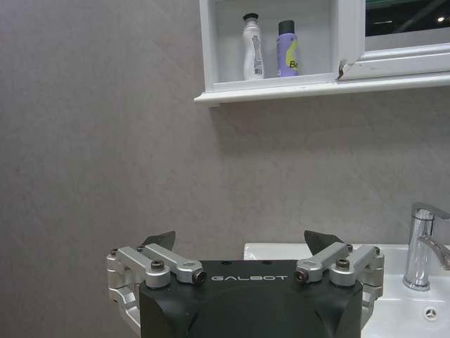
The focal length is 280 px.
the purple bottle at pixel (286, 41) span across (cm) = 4
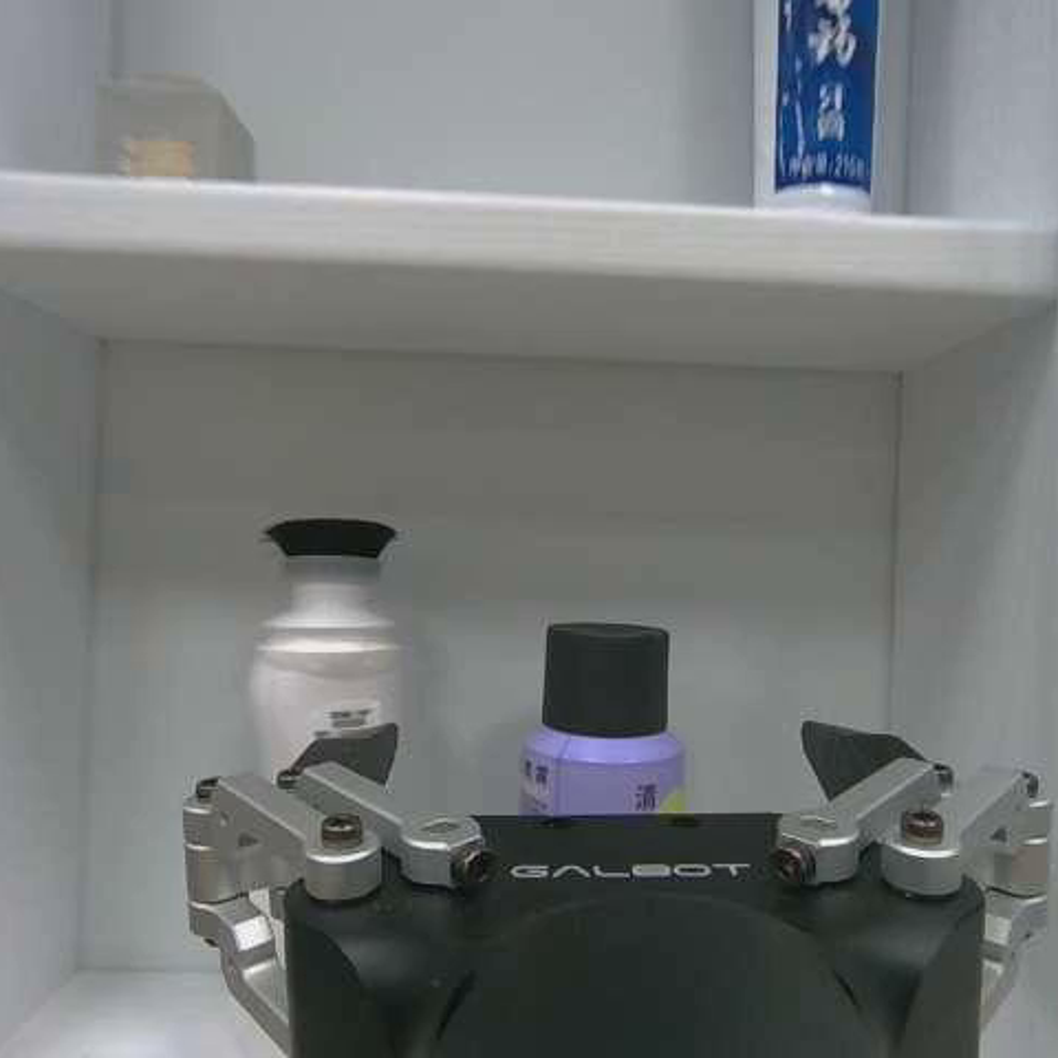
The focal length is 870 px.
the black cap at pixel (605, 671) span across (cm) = 3
